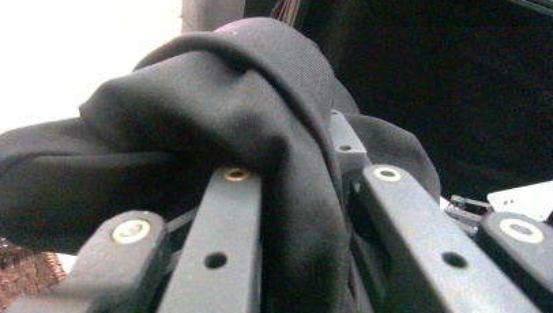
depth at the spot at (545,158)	1.124 m.
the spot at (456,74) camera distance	1.145 m.
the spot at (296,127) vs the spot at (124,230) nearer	The spot at (124,230).
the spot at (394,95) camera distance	1.306 m.
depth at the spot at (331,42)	1.386 m.
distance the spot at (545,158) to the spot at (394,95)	0.605 m.
